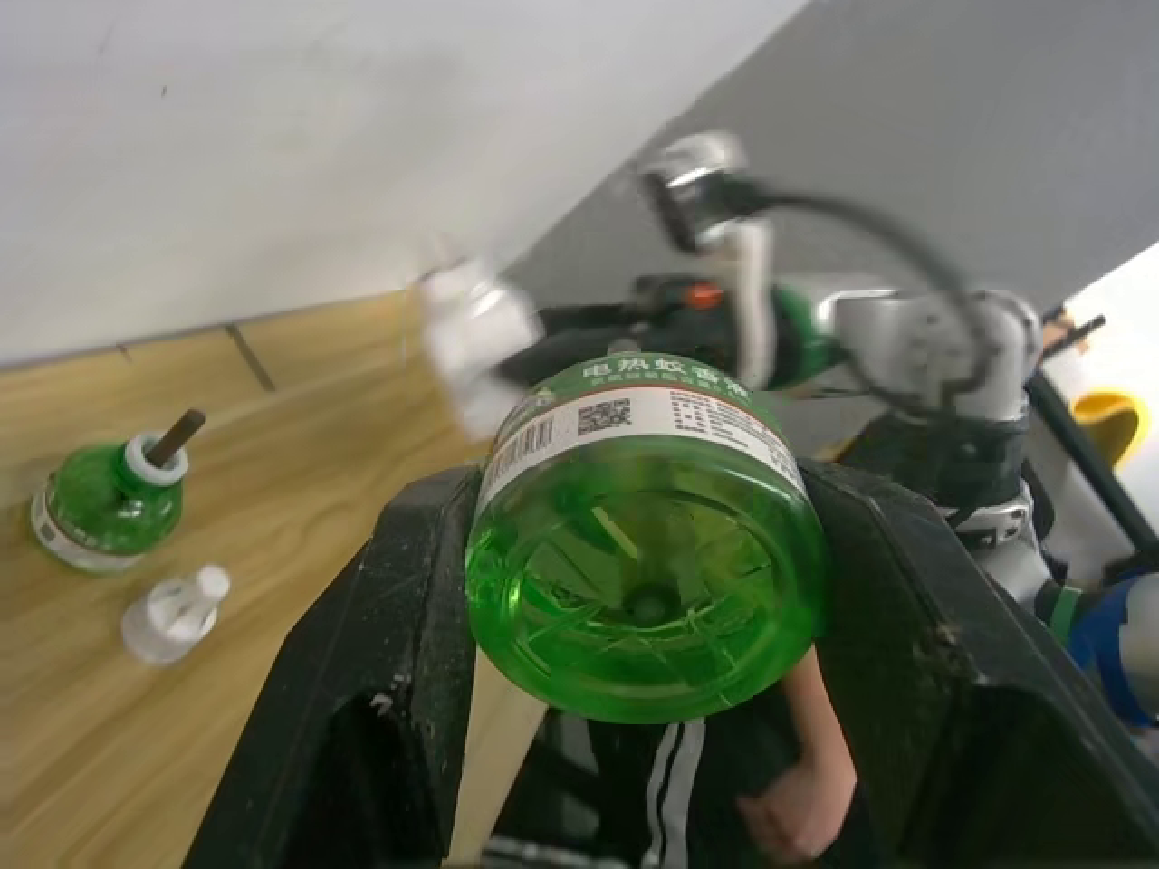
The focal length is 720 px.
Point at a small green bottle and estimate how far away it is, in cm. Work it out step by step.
Pixel: (105, 507)
Edges: (109, 446), (145, 552)
Size in pixels = √((145 − 109)² + (552 − 446)²) = 112 px
Physical size ≈ 4.3 cm
Depth = focal length × physical size ÷ size in pixels = 720 × 4.3 ÷ 112 = 27.6 cm
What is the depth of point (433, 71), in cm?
34.9
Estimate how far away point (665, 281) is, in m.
0.309
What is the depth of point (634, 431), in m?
0.079
